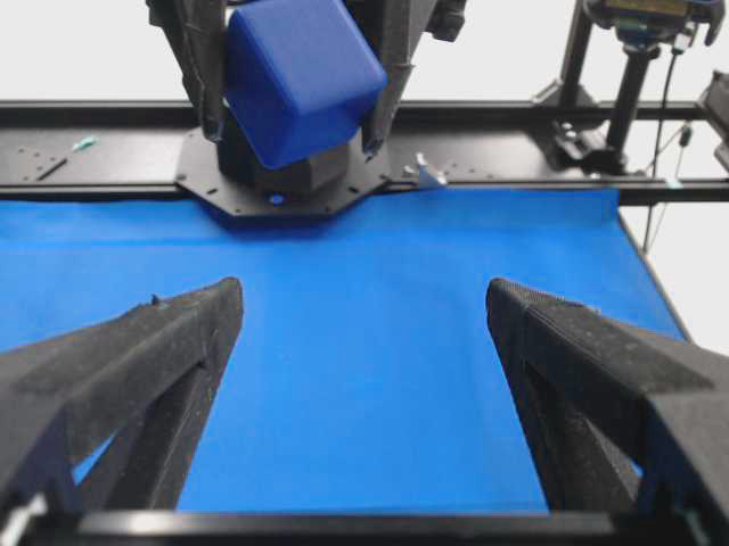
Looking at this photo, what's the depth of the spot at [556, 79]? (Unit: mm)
Estimated at 814 mm.
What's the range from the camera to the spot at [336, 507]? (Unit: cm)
Around 44.5 cm.
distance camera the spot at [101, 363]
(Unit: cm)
Looks like 10.5 cm.
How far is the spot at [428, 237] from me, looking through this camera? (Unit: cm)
That's 65.4 cm.
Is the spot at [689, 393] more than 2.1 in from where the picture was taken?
Yes
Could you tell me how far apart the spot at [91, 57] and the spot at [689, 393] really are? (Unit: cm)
approx 97.3 cm
